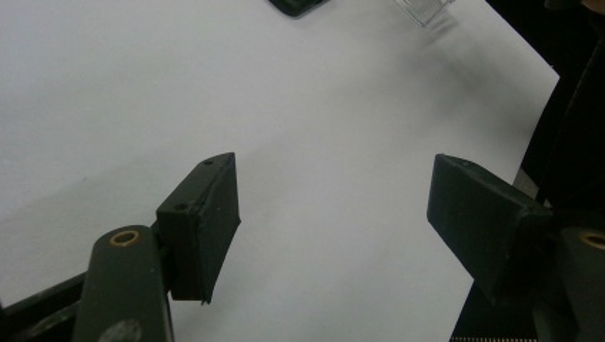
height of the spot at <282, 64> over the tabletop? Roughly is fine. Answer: 0 inches
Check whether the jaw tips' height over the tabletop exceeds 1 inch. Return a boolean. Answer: True
